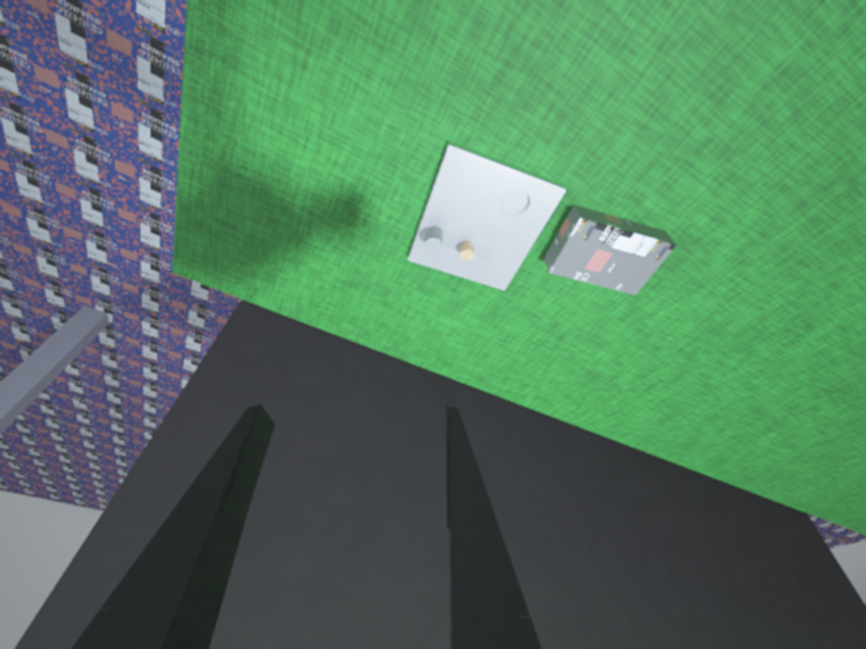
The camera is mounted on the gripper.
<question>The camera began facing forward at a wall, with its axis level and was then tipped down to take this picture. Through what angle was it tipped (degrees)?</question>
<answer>46</answer>
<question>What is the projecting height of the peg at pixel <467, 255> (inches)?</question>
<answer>0.5</answer>
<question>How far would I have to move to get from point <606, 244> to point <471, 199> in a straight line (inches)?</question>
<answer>4.1</answer>
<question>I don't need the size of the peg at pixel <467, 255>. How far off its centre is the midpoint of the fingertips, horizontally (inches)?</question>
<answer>2.6</answer>
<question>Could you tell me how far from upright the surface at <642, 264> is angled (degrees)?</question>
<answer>90</answer>
